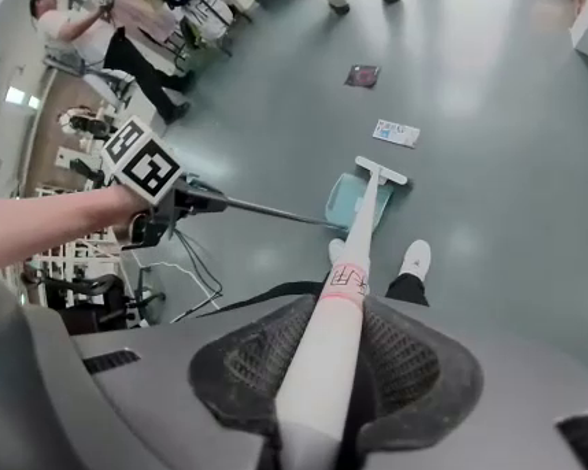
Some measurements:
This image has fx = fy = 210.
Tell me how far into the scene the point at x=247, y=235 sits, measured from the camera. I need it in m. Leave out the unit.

1.24

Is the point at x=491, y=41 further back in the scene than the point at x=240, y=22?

no

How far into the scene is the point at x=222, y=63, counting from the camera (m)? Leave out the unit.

1.52

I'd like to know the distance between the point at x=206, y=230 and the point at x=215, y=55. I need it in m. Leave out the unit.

1.75

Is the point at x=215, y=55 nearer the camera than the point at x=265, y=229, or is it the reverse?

point at x=265, y=229

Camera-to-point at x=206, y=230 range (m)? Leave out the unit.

1.44

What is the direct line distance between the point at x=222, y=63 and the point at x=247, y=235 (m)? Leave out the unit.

1.62

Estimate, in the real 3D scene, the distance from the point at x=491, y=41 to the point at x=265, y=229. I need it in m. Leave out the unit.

1.63

